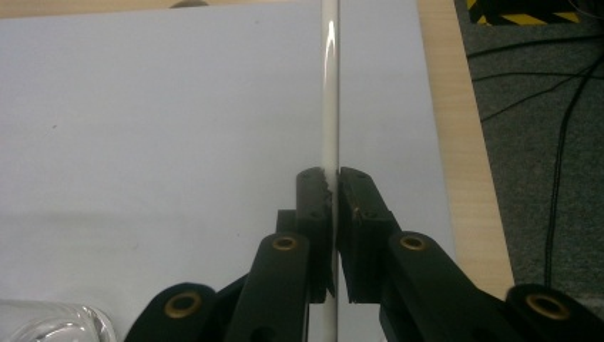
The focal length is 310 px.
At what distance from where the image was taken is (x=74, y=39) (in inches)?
10.80

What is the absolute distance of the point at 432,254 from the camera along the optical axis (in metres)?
0.066

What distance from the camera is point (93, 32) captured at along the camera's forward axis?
0.905ft

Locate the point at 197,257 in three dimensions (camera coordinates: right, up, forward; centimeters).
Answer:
(-6.5, -5.3, 19.0)

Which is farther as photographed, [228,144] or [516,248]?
[516,248]

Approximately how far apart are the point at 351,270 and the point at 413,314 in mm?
23

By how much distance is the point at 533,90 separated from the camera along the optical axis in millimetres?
964

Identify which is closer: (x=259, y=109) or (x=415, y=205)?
(x=415, y=205)

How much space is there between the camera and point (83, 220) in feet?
0.677

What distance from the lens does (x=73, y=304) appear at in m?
0.185

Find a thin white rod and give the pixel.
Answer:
(329, 86)

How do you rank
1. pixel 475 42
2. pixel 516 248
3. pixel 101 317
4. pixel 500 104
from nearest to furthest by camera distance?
1. pixel 101 317
2. pixel 516 248
3. pixel 500 104
4. pixel 475 42

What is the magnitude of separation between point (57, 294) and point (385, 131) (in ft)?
0.762

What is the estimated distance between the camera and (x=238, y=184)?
0.206 metres

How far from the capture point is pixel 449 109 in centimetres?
23.5

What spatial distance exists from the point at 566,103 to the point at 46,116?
1.237 metres

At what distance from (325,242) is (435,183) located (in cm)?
14.0

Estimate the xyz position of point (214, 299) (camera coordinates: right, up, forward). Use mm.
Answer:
(-16, -24, 57)
